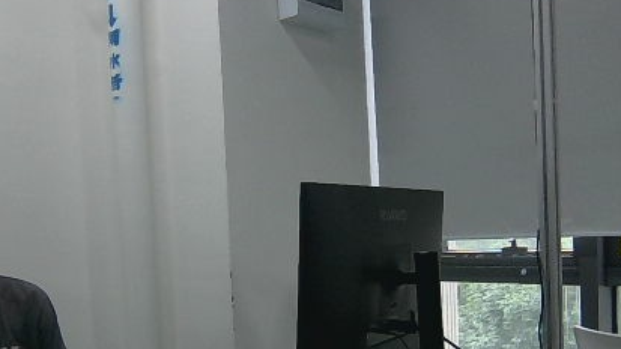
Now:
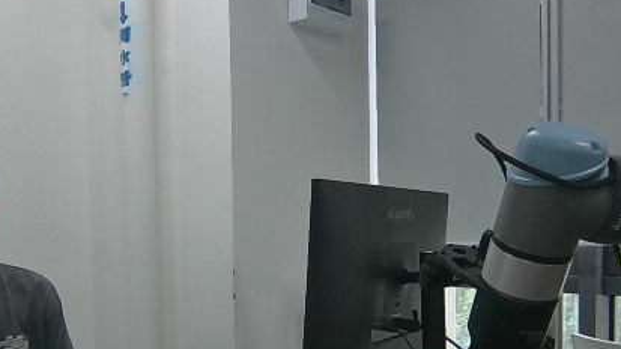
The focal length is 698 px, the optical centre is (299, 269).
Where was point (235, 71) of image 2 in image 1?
[226, 71]
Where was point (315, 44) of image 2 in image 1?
[306, 41]
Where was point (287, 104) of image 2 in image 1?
[281, 103]
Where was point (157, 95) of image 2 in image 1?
[148, 98]
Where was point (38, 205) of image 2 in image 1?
[32, 212]
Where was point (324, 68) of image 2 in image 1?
[316, 65]
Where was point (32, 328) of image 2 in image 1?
[26, 339]
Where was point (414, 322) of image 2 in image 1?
[411, 324]
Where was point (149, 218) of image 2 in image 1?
[144, 223]
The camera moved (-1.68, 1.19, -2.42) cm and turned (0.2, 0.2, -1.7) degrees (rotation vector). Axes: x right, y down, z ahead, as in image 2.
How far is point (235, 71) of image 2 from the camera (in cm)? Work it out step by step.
In image 1: (226, 71)
Lens distortion: small
With the camera's turn undone = (226, 71) rotated by (-0.2, -0.2, 1.7) degrees = (229, 71)
Shift in x = 229 - 235 = -6 px, too small to triangulate
Depth by eye ≈ 237.3 cm
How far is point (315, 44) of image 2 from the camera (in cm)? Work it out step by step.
In image 1: (306, 41)
Lens distortion: small
With the camera's turn undone = (306, 41) rotated by (-0.2, -0.2, 1.7) degrees = (310, 44)
Shift in x = 310 - 315 = -5 px, too small to triangulate
Depth by eye ≈ 268.8 cm
